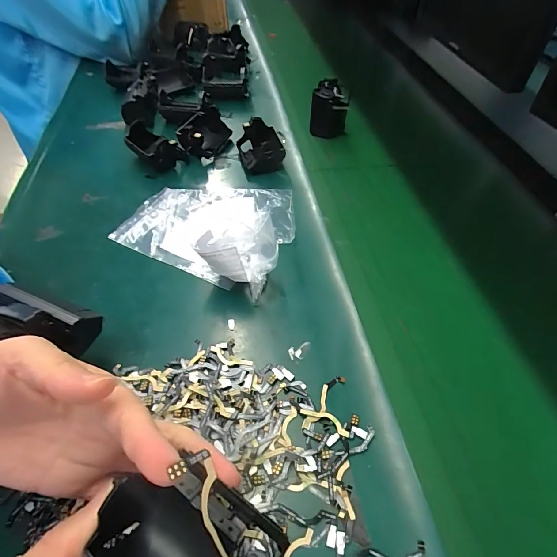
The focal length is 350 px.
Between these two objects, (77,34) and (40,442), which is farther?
(77,34)

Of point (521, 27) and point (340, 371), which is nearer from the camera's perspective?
point (340, 371)

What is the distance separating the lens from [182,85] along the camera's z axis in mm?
627

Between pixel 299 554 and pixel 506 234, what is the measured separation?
0.47 metres

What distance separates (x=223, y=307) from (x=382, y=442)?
0.17 m

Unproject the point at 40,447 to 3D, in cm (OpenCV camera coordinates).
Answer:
(-12.6, 9.0, 18.2)

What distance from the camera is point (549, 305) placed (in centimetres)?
42.0

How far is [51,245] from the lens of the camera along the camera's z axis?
37.2 centimetres

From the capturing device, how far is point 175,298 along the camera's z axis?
328mm

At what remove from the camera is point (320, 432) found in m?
0.24

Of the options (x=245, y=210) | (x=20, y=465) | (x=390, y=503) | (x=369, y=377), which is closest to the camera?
(x=20, y=465)

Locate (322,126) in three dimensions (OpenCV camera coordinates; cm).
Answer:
(6.8, -23.1, 54.2)

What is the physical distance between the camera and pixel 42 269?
34.9 centimetres

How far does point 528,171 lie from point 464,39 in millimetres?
603

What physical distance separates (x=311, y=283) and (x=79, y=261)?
238 mm

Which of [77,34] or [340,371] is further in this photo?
[77,34]

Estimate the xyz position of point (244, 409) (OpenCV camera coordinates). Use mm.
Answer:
(-25, 97, 252)

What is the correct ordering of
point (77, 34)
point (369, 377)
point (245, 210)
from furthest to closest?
point (77, 34) > point (245, 210) > point (369, 377)

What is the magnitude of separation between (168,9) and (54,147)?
1.662ft

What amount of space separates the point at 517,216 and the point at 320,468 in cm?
44.7

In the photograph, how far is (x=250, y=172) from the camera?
0.46 m

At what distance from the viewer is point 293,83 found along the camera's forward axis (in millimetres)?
1060

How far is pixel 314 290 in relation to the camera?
0.33m
